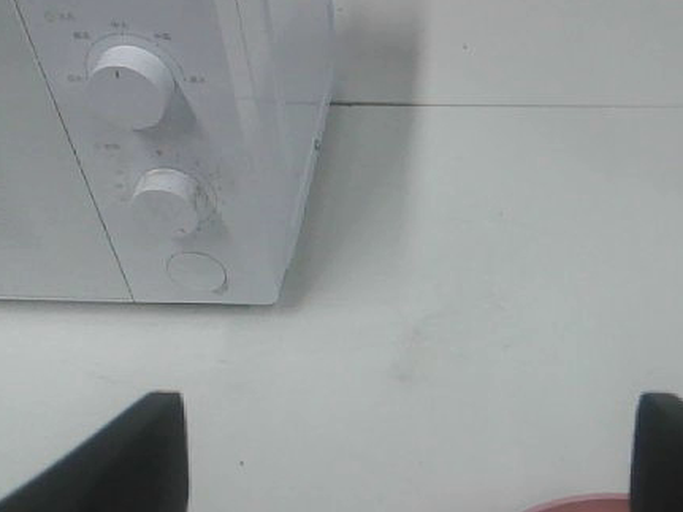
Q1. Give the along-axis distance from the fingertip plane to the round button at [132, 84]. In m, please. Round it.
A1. About 0.27 meters.

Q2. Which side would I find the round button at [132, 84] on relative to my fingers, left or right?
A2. Pretty sure it's left.

